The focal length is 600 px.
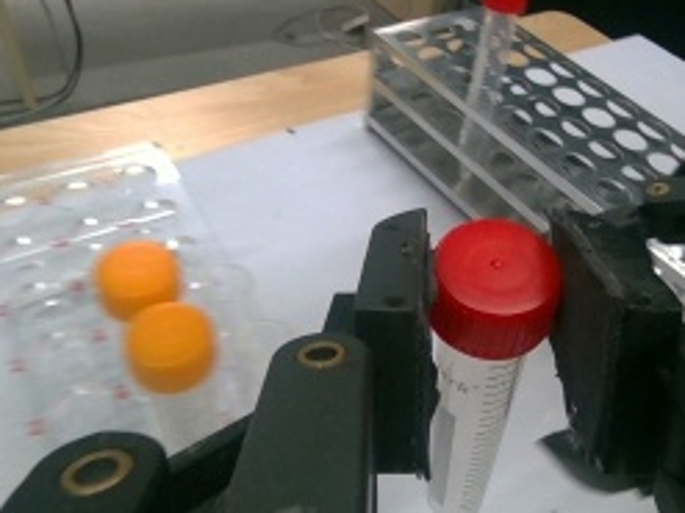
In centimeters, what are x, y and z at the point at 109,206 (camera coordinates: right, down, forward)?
(-9.1, -2.0, 25.5)

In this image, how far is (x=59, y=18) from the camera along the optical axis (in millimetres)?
1826

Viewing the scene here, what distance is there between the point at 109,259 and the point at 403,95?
25.5cm

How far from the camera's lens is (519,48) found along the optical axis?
14.74 inches

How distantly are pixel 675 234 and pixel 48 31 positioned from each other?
6.381 feet

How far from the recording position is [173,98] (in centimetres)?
46.8

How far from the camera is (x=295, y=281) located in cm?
32.5

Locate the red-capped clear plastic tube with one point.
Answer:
(478, 364)

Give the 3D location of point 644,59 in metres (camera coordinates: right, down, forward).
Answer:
(0.291, -0.190, 0.543)

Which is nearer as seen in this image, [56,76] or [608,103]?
[608,103]

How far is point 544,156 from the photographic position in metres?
0.296

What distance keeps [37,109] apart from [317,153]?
4.536 ft

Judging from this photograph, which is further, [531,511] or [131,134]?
[131,134]

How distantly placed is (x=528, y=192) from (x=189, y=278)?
0.184m

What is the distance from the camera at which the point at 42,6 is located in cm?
184.7

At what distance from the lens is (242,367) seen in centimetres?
20.8

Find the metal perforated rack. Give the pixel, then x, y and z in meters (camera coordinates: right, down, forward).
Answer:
(547, 115), at (0.116, -0.080, 0.326)

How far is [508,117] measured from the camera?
1.067ft

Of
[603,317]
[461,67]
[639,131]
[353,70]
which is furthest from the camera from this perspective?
[353,70]
